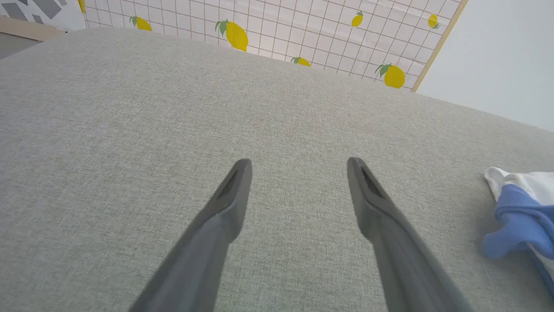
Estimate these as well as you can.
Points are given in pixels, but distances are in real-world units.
* **distance between pixel (141, 186) and pixel (238, 115):** 11.1 centimetres.
* **distance between pixel (135, 263) and pixel (466, 255):** 23.1 centimetres.
* **distance between pixel (79, 0) and pixel (296, 69):** 95.8 centimetres.
* **further back: pixel (79, 0) or pixel (135, 263):** Pixel (79, 0).
